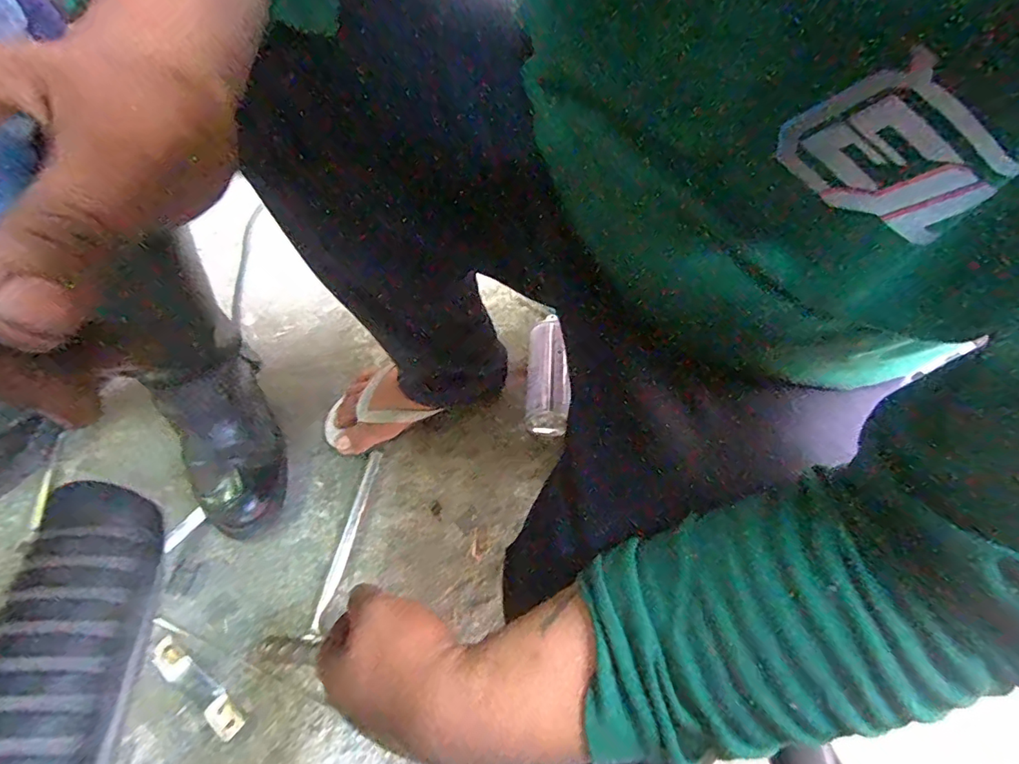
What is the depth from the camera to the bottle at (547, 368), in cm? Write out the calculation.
Edge pixels: (553, 314), (546, 437)
Real size across the line of sight ≈ 17.5 cm
Size in the image = √((553 − 546)² + (437 − 314)²) = 123 px
Focal length ≈ 510 px
Distance = focal length × real size ÷ size in the image = 510 × 17.5 ÷ 123 = 72.6 cm
